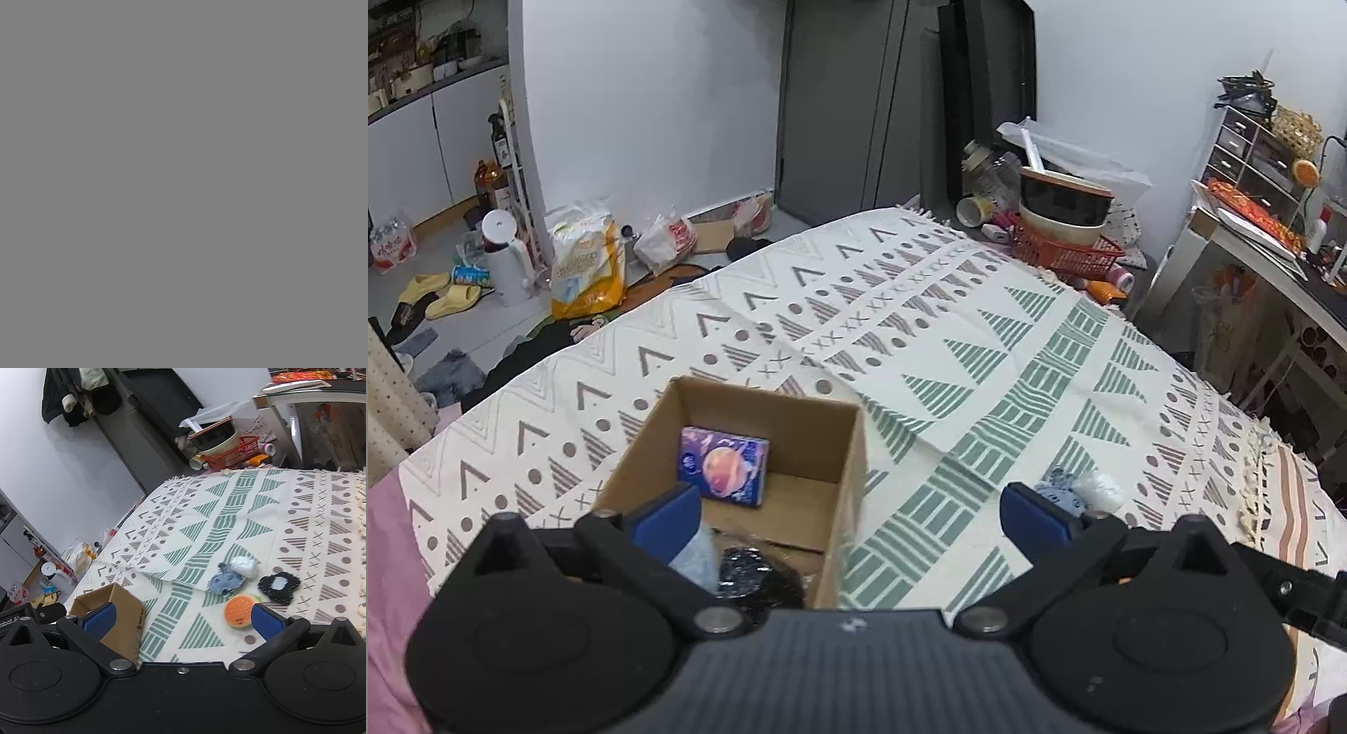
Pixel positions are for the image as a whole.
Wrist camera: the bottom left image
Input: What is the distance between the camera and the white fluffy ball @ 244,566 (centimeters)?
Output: about 32.4 cm
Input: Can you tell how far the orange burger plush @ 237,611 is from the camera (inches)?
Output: about 11.1 in
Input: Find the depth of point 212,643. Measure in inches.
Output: about 12.0 in
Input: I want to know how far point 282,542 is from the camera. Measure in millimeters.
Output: about 366 mm
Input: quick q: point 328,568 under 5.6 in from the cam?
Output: no
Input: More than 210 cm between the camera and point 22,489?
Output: no
